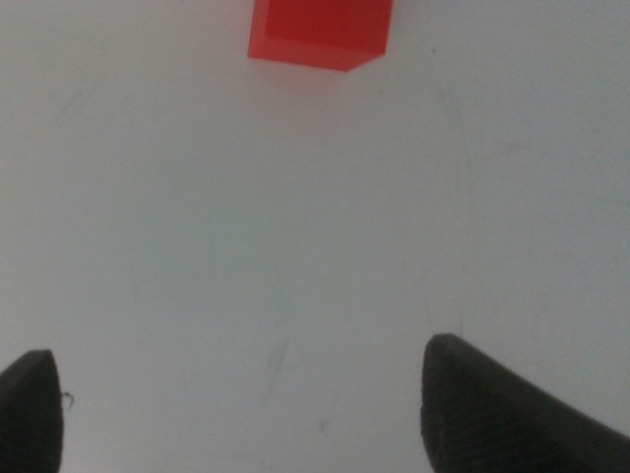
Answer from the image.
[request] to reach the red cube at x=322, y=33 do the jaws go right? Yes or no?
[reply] Yes.
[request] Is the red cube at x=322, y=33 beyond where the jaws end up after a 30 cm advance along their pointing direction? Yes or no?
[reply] No.
